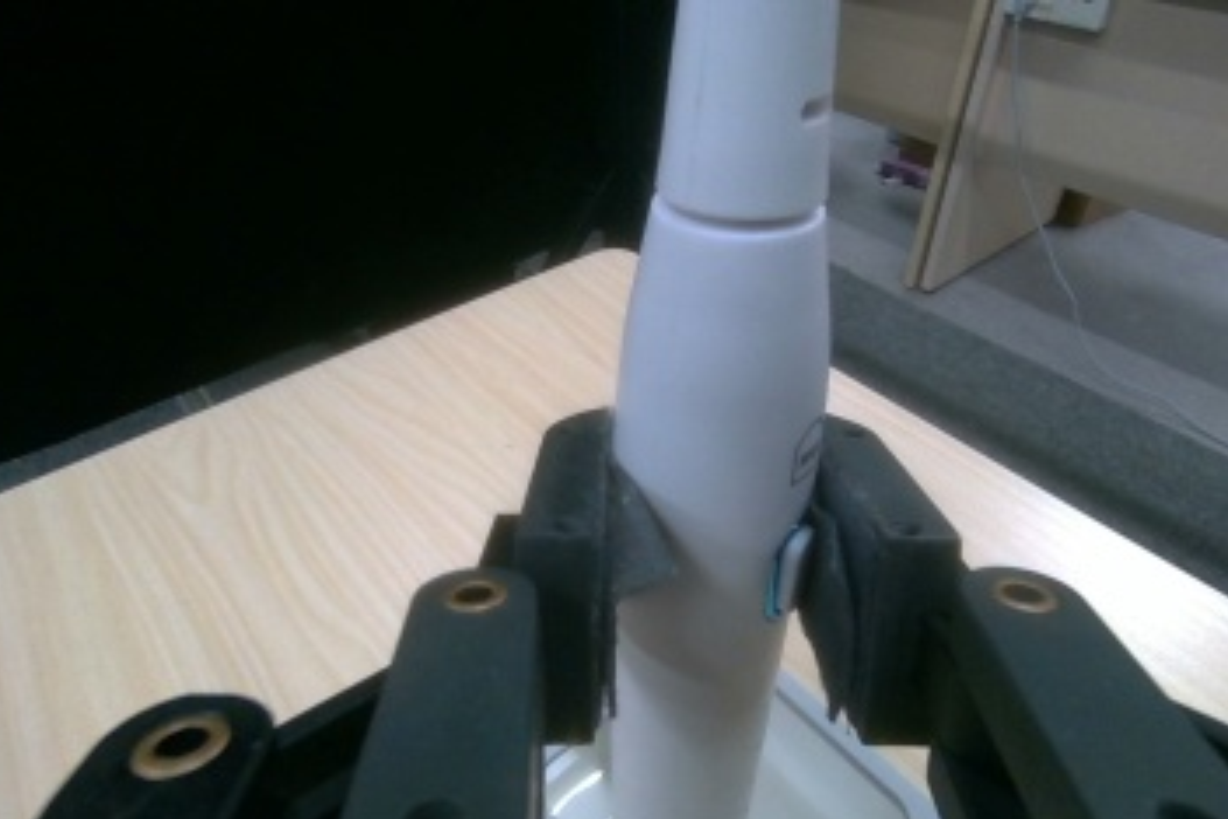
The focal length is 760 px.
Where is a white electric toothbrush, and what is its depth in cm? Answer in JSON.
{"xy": [722, 376], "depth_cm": 8.0}
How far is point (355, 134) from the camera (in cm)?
57.6
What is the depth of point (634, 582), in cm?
9.0
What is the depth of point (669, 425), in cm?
8.5
